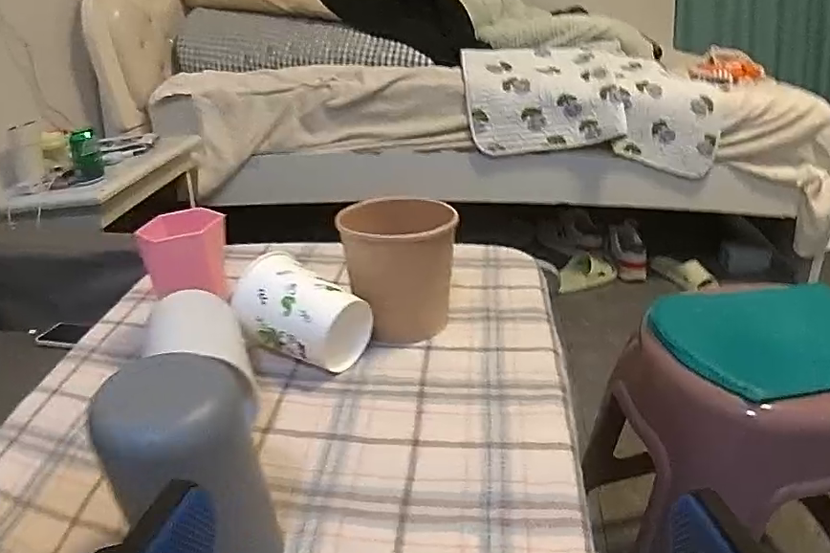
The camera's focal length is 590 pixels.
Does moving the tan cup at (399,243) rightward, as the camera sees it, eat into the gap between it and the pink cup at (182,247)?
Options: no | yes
no
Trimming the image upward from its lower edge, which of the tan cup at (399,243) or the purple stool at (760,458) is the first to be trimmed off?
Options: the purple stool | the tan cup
the purple stool
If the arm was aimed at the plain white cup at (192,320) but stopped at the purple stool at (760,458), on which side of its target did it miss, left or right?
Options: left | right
right
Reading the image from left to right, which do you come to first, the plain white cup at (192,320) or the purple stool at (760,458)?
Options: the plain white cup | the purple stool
the plain white cup
